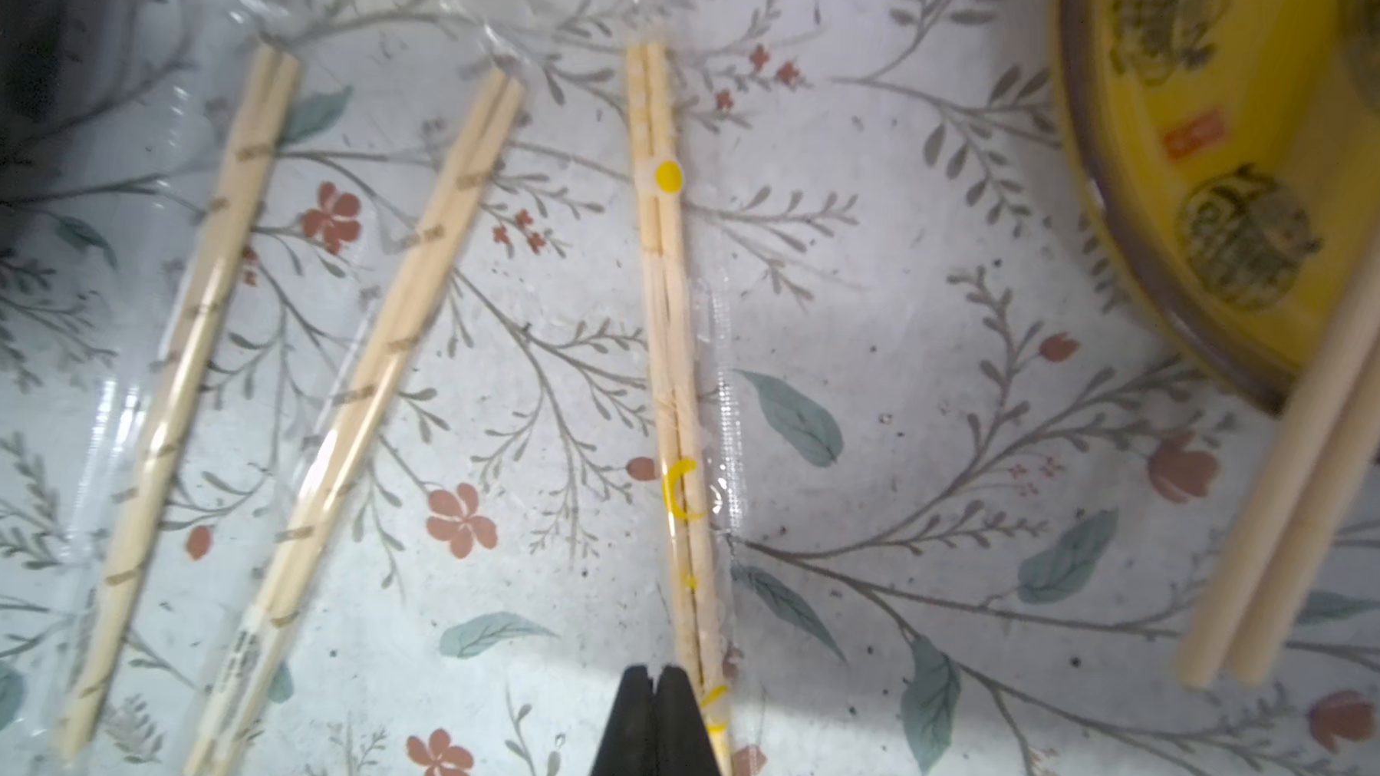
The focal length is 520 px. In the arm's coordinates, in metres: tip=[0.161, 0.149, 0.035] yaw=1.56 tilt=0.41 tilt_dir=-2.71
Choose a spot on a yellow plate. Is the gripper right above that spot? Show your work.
Yellow plate: at (1225, 68)
Going straight down, the gripper lands at: (677, 628)
Error right in the image ≈ 0.095 m
Error up in the image ≈ 0.106 m
Image right, in the arm's axes = (cos(yaw), sin(yaw)) = (cos(1.56), sin(1.56)) = (0.011, 1.000)
Image up, in the arm's axes = (-sin(yaw), cos(yaw)) = (-1.000, 0.011)
Move = error right × image right + error up × image up = 0.095 × (0.011, 1.000) + 0.106 × (-1.000, 0.011) = (-0.105, 0.096) m
Goal = tip + move = (0.161, 0.149) + (-0.105, 0.096) = (0.056, 0.245) m
Distance to move = √((-0.105)² + 0.096²) = 0.142 m
Lined up (within 0.02 m)? 0.142 ≥ 0.02, so no
